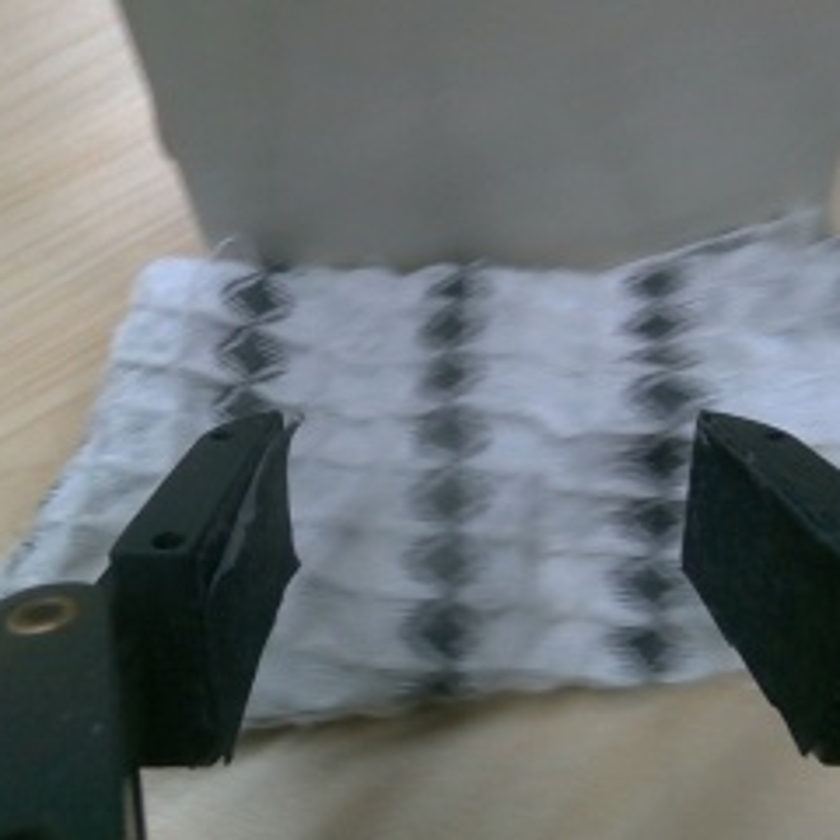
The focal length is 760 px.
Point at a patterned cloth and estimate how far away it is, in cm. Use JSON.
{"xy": [551, 474], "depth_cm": 11.2}
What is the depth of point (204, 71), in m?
0.112
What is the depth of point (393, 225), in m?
0.137
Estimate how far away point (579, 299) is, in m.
0.137
